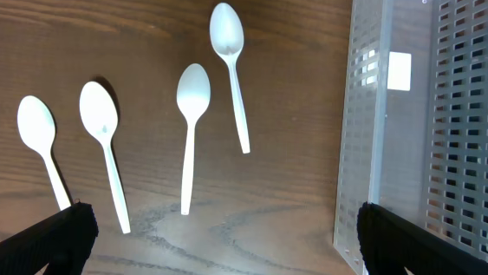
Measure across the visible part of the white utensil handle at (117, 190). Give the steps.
Physical size: about 9.9 cm
Opposite edges: (107, 145), (126, 232)
Apparent size = sqrt((126 - 107)^2 + (232 - 145)^2) = 89 px
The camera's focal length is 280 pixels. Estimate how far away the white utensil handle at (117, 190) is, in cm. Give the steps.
Depth = focal length * physical size / apparent size = 280 * 9.9 / 89 = 31.1 cm
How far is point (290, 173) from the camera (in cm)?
32.4
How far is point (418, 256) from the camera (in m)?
0.067
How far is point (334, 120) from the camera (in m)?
0.330
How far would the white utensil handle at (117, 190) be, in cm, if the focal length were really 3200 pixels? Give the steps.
Depth = focal length * physical size / apparent size = 3200 * 9.9 / 89 = 356.0 cm
